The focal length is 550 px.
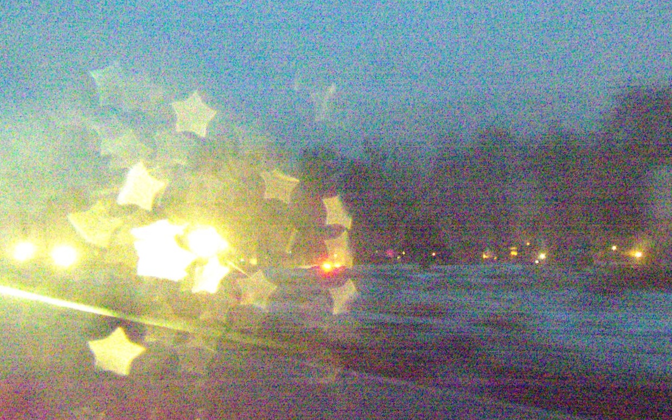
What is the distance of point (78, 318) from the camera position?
457 inches

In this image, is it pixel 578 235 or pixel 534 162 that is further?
pixel 534 162

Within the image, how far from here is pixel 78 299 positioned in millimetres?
13779

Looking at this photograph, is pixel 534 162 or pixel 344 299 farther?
pixel 534 162

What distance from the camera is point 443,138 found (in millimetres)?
67210

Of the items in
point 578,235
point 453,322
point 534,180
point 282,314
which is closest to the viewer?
point 453,322

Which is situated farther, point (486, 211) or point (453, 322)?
point (486, 211)

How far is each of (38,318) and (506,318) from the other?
952cm

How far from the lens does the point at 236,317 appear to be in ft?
30.8

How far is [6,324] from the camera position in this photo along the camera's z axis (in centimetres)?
1108

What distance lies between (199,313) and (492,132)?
208 ft

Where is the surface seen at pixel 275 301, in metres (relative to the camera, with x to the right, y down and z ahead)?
(-1.31, 1.94, 12.11)

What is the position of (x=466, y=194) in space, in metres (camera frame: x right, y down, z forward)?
(15.65, -1.80, 64.82)

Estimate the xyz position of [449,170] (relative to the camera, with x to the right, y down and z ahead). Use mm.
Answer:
(13814, -4595, 65750)

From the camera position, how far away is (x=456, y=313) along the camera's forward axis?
930 centimetres

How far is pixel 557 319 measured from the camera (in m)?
8.40

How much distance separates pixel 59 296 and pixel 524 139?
2466 inches

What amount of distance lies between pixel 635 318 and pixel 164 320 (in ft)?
26.0

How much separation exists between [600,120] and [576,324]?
2064 inches

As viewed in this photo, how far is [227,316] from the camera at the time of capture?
9.67 m

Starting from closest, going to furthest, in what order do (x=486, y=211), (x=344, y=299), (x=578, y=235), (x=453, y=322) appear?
(x=453, y=322), (x=344, y=299), (x=578, y=235), (x=486, y=211)

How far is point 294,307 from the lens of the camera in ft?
37.2

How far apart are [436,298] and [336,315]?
3008 millimetres
